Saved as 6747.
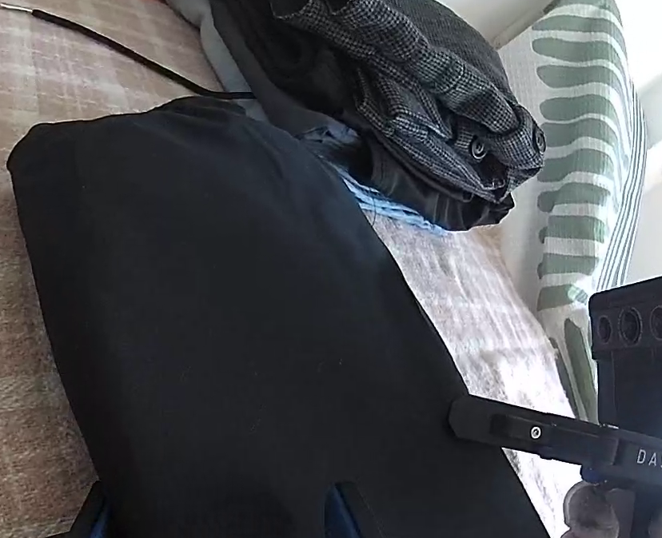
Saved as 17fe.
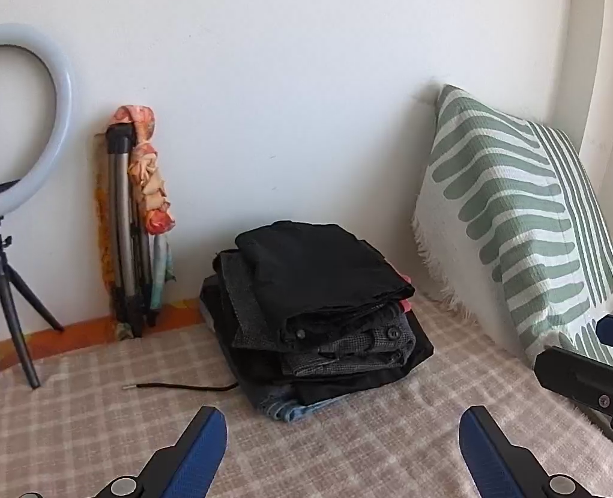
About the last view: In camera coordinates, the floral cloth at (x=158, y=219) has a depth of 45 cm.
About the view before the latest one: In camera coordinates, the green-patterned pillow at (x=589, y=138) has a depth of 57 cm.
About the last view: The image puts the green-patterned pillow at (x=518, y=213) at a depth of 57 cm.
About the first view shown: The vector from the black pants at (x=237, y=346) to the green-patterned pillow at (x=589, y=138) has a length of 61 cm.
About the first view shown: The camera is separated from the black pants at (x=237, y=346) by 14 cm.
